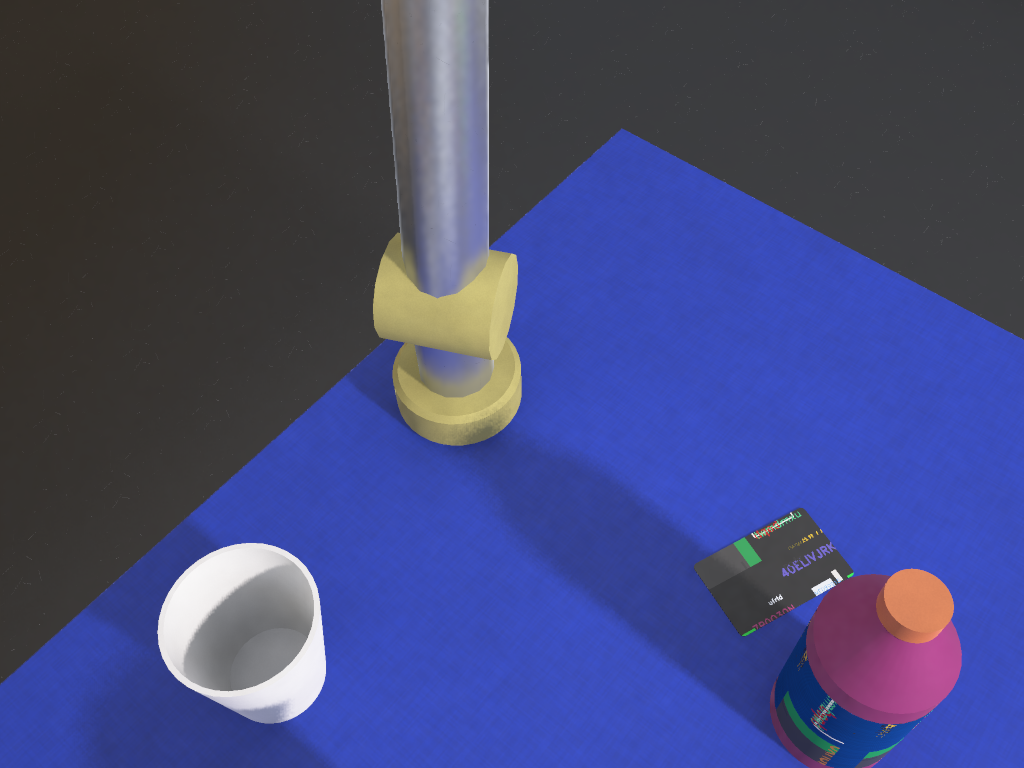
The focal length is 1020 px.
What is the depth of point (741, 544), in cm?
64.8
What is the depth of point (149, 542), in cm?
158.5
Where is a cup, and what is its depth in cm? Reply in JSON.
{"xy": [246, 632], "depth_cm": 61.2}
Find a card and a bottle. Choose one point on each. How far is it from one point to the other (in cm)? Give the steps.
Card: pixel (772, 571), depth ≈ 63.7 cm
Bottle: pixel (867, 669), depth ≈ 46.9 cm
Gap across the image ≈ 1.4 cm
Depth gap = 63.7 - 46.9 = 16.8 cm
Total distance = √(gap across the image² + depth gap²) = √(1.4² + 16.8²) = 16.9 cm
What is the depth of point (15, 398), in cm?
174.7
